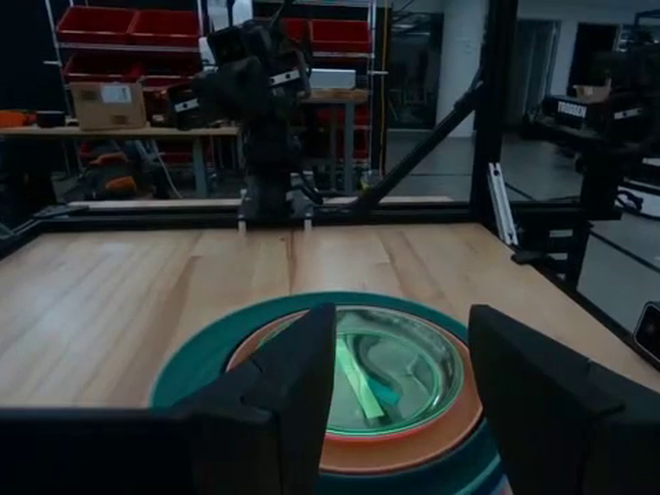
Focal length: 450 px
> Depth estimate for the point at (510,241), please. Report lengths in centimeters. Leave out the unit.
69.1
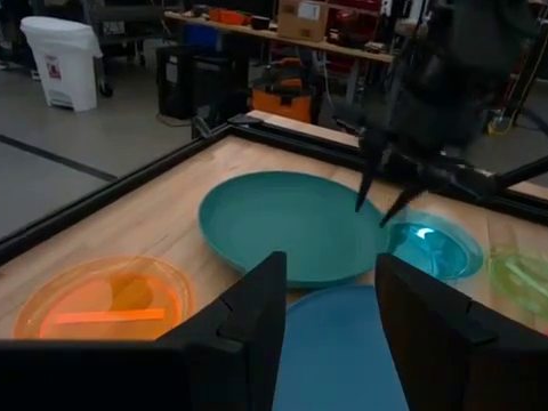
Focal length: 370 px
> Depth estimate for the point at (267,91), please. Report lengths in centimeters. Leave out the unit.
289.2
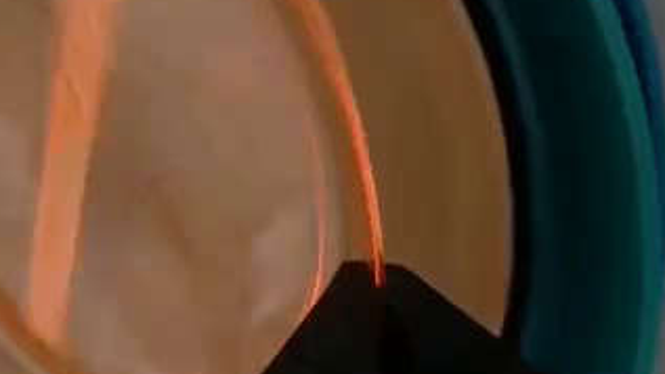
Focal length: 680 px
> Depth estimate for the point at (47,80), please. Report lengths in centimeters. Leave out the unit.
15.3
